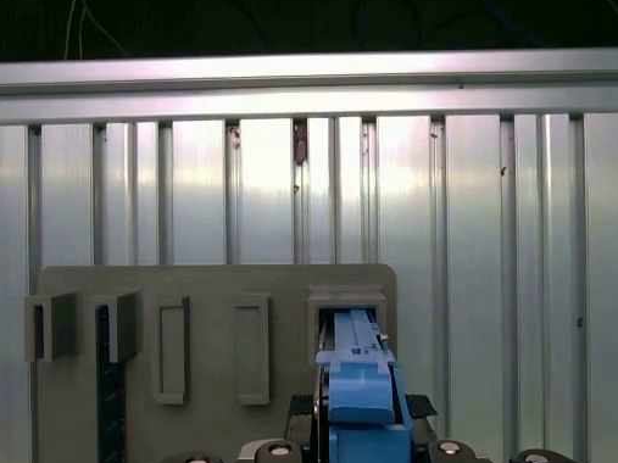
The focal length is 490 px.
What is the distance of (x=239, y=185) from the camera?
286 mm

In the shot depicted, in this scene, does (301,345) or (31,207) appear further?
(31,207)

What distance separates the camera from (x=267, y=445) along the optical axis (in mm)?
115

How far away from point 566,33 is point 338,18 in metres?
0.511

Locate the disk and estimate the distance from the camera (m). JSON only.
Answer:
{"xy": [360, 391], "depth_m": 0.124}

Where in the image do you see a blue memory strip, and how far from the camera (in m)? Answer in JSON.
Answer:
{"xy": [110, 401], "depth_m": 0.262}

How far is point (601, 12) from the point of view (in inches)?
41.20

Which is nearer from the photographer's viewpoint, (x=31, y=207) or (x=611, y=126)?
(x=611, y=126)

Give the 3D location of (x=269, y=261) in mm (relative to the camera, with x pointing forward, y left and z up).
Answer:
(281, 22, -17)

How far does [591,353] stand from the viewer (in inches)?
10.59

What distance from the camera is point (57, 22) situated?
1149 mm

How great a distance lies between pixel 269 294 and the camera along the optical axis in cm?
27.2

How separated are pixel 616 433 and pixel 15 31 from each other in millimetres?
1379

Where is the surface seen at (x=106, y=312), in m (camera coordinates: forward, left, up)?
(0.260, 0.107, -0.043)

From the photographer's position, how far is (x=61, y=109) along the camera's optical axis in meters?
0.292

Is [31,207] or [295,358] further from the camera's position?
[31,207]

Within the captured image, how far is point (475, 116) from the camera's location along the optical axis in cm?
27.5

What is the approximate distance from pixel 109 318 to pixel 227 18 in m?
1.013

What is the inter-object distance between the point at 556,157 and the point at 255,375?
0.689 ft

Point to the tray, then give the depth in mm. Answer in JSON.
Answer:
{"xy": [207, 286], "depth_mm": 275}
